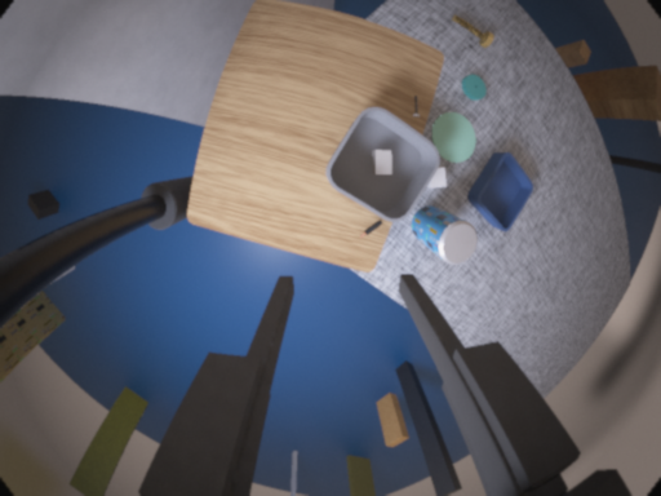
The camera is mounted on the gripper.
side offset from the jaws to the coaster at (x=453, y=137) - right 0.212 m
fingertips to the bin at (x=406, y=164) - 0.321 m
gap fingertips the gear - 0.447 m
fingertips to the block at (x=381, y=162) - 0.285 m
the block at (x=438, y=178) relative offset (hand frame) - right 0.171 m, up 0.056 m, forward 0.265 m
